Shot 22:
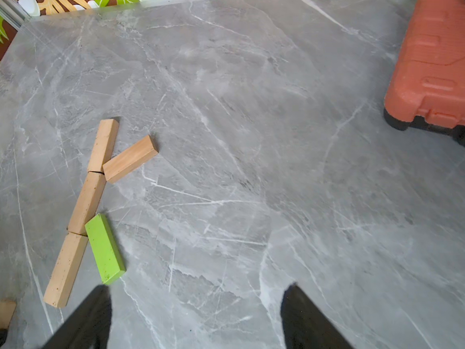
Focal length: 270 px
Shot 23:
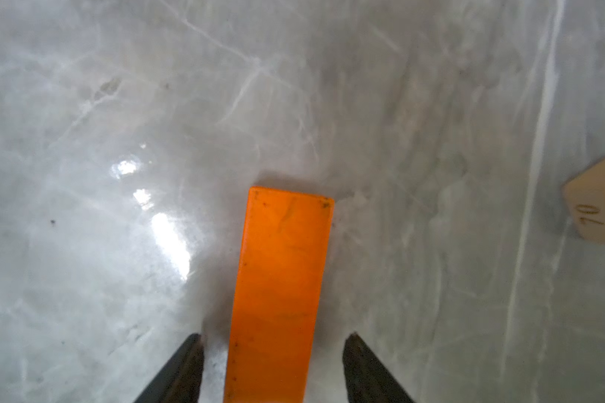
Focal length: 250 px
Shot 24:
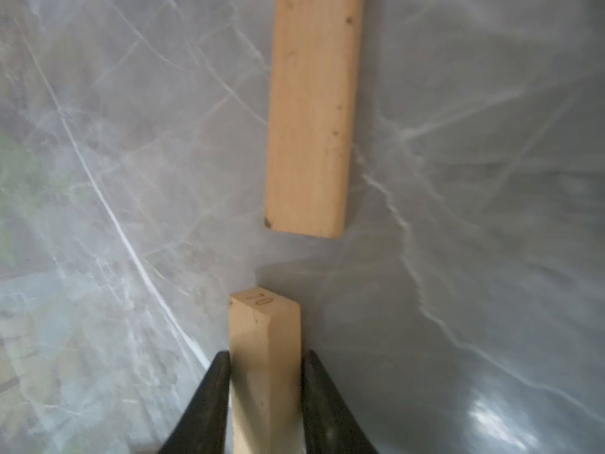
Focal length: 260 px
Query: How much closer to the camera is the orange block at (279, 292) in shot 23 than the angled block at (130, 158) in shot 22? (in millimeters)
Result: 270
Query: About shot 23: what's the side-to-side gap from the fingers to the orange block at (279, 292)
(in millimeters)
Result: right by 2
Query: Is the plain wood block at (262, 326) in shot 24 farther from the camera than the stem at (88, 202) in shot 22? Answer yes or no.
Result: No
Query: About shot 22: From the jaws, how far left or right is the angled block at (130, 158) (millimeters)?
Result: left by 85
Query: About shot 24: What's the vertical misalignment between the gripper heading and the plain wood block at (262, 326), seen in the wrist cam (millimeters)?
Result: up by 24
